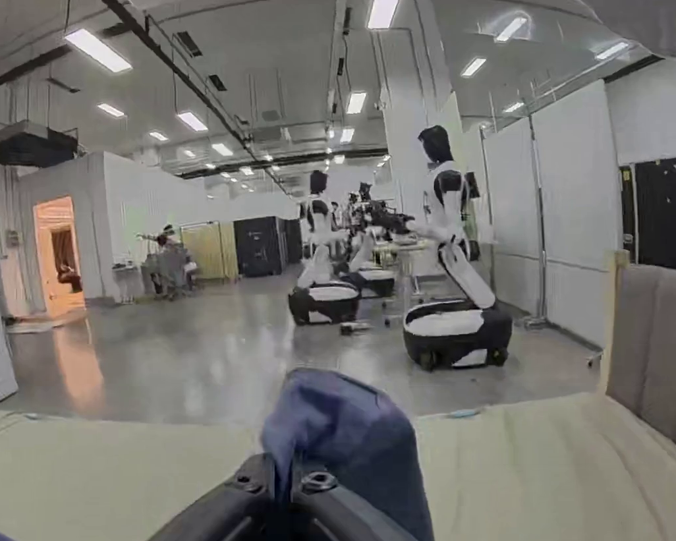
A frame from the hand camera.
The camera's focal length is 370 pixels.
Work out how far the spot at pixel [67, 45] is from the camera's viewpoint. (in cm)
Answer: 326.8 cm.
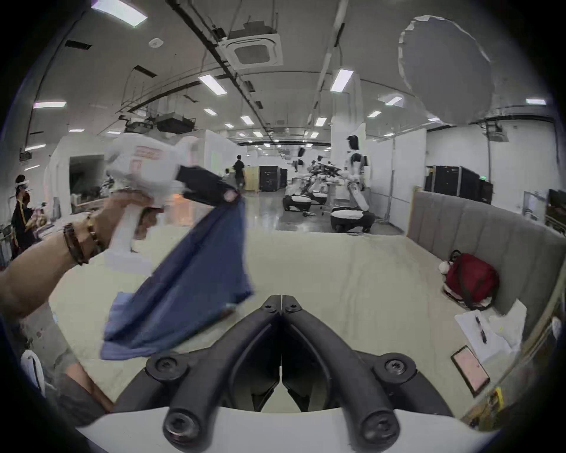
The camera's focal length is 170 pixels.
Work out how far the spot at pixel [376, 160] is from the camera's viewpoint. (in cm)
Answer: 341.8 cm.
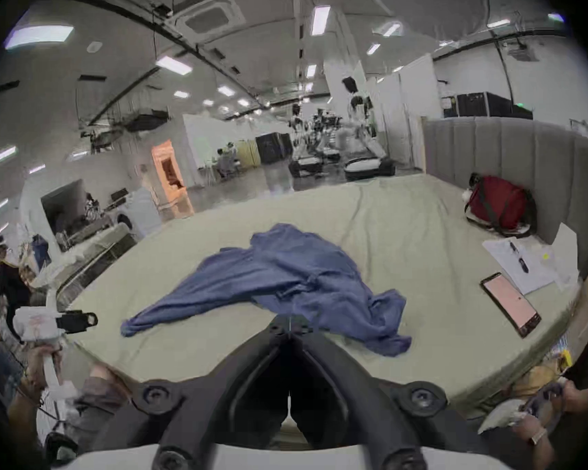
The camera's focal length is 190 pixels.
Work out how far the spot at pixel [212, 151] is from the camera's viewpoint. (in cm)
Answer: 712.8 cm.
